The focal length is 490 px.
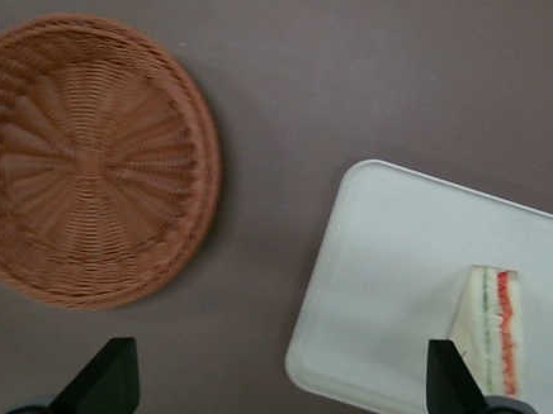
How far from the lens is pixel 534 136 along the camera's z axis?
488 mm

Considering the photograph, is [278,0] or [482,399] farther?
[278,0]

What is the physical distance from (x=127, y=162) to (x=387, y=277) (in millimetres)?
305

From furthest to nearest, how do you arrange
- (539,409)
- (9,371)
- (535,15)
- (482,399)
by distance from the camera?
(9,371) → (539,409) → (535,15) → (482,399)

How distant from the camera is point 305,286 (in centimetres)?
54.2

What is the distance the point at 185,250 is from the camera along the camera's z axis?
49.9 cm

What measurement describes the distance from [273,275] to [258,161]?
0.126 m

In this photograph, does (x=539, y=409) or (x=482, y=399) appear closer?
(x=482, y=399)

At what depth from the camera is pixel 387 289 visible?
528mm

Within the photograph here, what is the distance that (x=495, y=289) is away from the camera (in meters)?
0.499

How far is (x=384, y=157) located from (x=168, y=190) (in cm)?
23.3

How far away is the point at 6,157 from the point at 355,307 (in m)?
0.414

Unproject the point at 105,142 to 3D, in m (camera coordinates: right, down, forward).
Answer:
(-0.181, -0.070, 0.542)

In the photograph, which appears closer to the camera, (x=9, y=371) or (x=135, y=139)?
(x=135, y=139)

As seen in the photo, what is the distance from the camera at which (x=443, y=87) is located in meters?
0.496

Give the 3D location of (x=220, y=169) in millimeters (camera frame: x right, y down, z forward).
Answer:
(-54, -38, 488)

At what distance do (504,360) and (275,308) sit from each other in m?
0.241

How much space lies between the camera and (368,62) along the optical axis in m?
0.505

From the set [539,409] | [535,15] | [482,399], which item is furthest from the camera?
[539,409]

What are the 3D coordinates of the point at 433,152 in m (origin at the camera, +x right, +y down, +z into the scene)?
(0.166, -0.058, 0.506)

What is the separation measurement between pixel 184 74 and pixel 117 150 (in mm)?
123

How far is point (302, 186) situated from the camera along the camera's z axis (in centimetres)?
53.0

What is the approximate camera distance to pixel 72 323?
1.922ft
